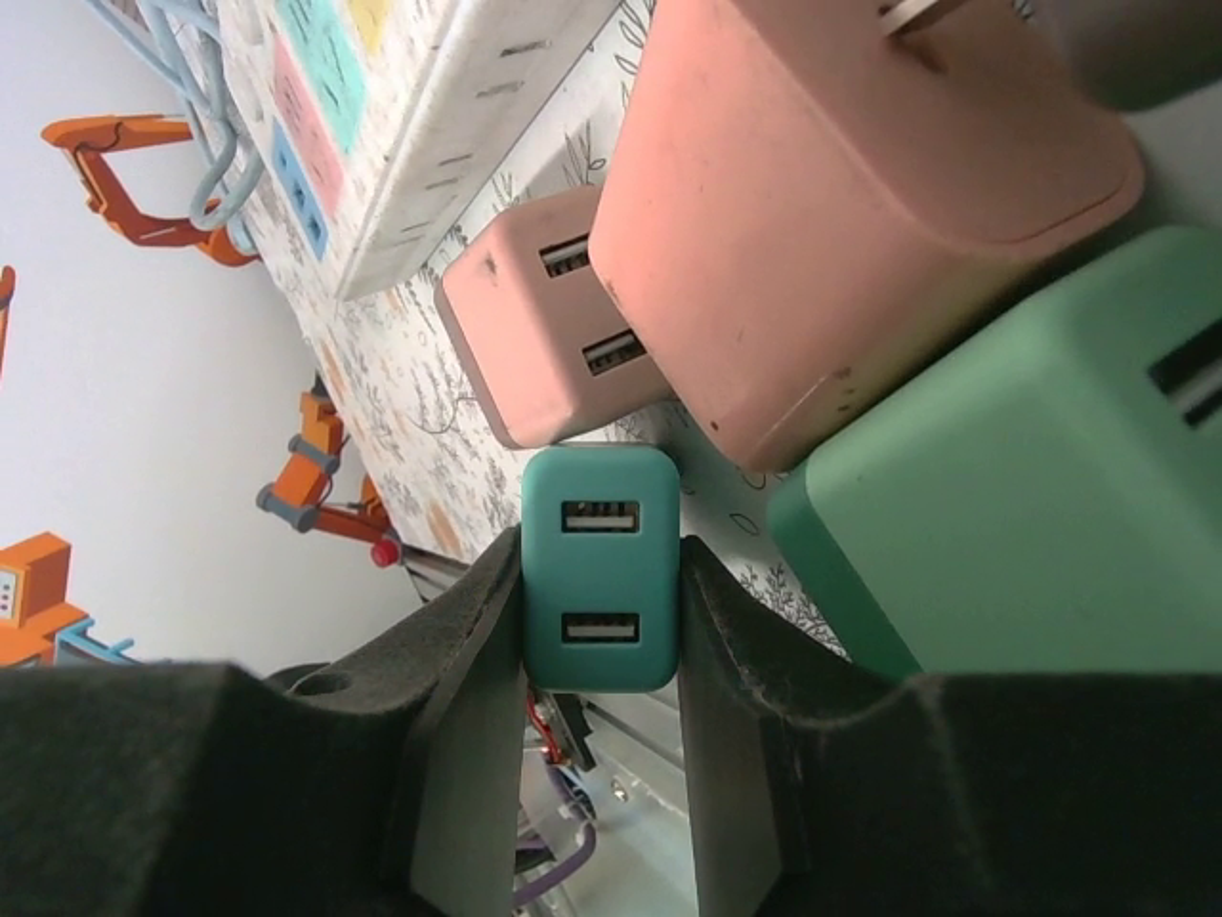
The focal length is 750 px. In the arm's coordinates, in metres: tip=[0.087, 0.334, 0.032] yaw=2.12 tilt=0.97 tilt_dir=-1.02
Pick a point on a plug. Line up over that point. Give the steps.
Plug: at (600, 505)
Going straight down, the gripper lands at: (703, 496)
Offset right in the image ~ 0.007 m (as if seen from straight overhead; perspective puts the point's pixel left of the landing spot)
Offset up in the image ~ 0.029 m
Image right, in the arm's axes = (cos(yaw), sin(yaw)) = (cos(2.12), sin(2.12)) = (-0.522, 0.853)
Image up, in the arm's axes = (-sin(yaw), cos(yaw)) = (-0.853, -0.522)
Move = offset right * image right + offset up * image up = 0.007 * (-0.522, 0.853) + 0.029 * (-0.853, -0.522) = (-0.028, -0.009) m
Goal = tip + move = (0.087, 0.334) + (-0.028, -0.009) = (0.059, 0.325) m
Distance to move = sqrt((-0.028)**2 + (-0.009)**2) = 0.029 m
Lined up to begin with (within 0.02 m)? 0.029 >= 0.02, so no
